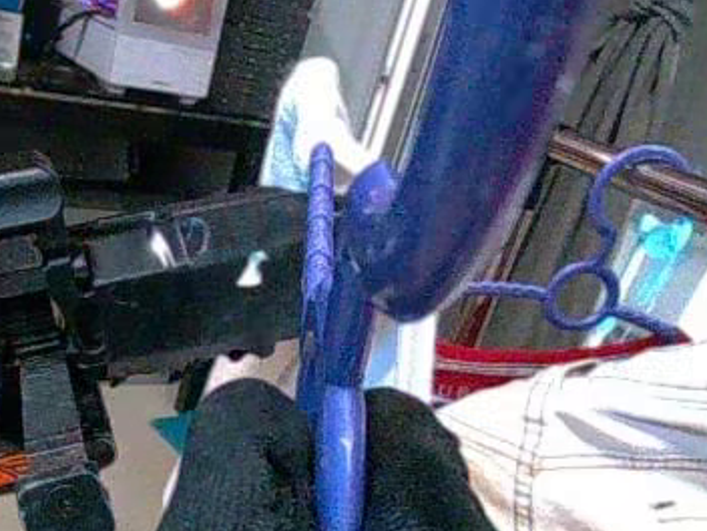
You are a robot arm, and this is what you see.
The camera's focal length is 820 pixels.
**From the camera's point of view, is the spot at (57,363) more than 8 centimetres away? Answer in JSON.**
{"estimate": true}

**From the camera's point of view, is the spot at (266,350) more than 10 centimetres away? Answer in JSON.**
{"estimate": true}

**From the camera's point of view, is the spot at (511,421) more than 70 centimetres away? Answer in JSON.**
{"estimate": false}

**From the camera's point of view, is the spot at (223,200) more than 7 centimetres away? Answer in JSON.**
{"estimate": true}

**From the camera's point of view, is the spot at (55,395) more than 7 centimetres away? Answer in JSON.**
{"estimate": true}

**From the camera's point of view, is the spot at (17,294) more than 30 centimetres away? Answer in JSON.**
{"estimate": false}

